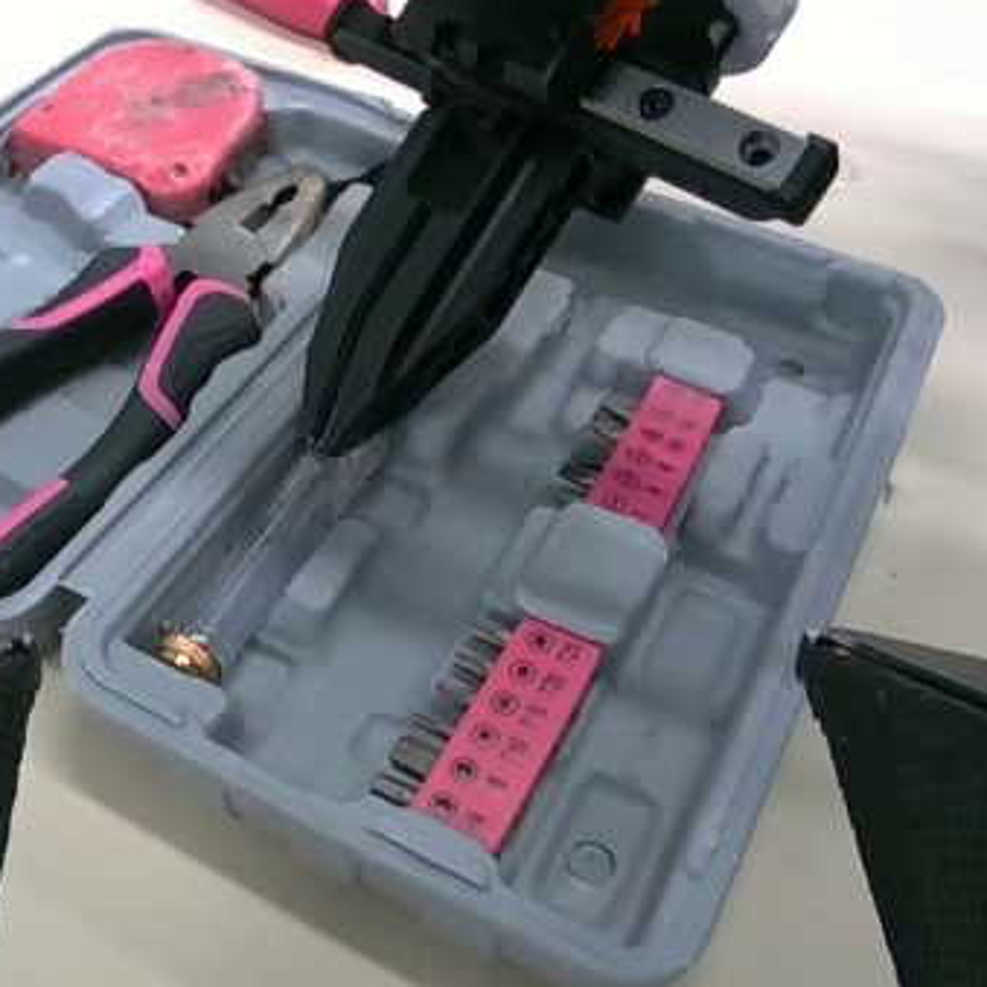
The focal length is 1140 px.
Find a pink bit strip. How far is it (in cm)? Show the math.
Pixel: (502, 746)
Endpoints: (469, 706), (553, 753)
Span in pixels = sqrt((553 - 469)^2 + (753 - 706)^2) = 96 px
Physical span: about 1.6 cm
Distance = focal length * physical span / span in pixels = 1140 * 1.6 / 96 = 19.0 cm
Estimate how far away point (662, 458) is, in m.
0.23
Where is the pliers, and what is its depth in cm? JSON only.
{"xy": [193, 295], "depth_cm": 26.2}
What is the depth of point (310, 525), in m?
0.22
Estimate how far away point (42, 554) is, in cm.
22.0
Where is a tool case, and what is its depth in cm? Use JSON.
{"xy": [813, 342], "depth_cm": 27.4}
